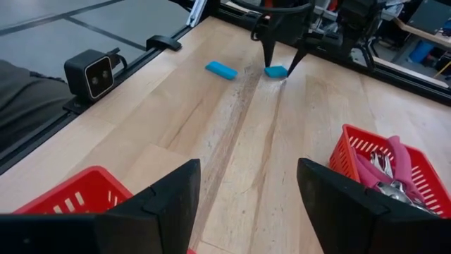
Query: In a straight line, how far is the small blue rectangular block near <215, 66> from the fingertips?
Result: approx. 12.7 in
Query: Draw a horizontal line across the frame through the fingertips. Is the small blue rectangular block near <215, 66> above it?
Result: yes
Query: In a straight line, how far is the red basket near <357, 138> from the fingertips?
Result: approx. 9.7 in
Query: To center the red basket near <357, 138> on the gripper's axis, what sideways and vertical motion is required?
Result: right by 6.3 in, down by 2.4 in
